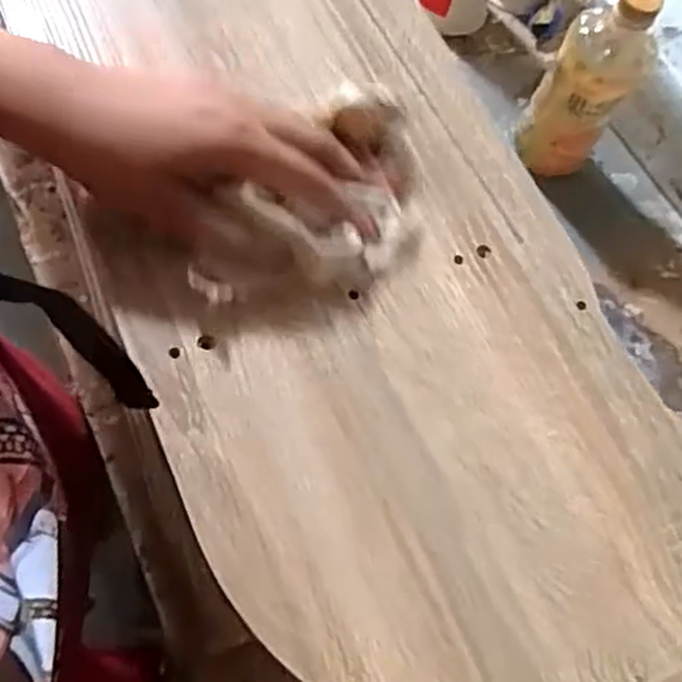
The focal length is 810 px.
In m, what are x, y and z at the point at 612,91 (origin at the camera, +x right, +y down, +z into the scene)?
(0.217, -0.203, 0.667)

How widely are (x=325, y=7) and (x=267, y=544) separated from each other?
1.103 feet

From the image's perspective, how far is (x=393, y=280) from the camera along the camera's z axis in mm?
416

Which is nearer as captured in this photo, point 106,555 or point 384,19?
point 384,19

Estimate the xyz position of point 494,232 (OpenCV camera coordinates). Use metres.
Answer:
(0.082, -0.060, 0.448)

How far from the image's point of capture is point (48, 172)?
0.686 meters

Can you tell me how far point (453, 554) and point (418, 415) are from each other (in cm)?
6.2

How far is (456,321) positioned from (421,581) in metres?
0.128

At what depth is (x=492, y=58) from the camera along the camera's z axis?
860 mm

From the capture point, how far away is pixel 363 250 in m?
0.402

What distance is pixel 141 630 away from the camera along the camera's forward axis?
4.255ft

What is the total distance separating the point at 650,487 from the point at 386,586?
13.6 cm

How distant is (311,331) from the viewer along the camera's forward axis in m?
0.390

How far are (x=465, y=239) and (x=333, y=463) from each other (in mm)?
148

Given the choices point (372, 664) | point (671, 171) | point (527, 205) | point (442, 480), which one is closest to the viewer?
point (372, 664)

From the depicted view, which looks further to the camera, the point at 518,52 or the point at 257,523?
the point at 518,52

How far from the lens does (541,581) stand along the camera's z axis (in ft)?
1.206

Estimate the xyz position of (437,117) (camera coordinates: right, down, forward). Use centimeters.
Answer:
(5.6, -13.1, 47.4)

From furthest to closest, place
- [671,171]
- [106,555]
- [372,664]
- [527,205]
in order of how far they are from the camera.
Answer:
[106,555]
[671,171]
[527,205]
[372,664]

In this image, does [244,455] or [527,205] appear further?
[527,205]

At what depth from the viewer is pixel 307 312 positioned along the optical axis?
393mm

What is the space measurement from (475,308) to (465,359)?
32 millimetres

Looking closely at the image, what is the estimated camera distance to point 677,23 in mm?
767
